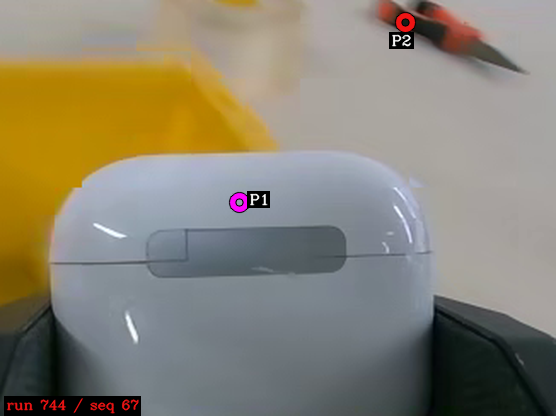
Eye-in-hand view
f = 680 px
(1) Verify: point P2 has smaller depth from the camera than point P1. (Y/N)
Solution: N
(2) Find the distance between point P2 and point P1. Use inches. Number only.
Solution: 21.7
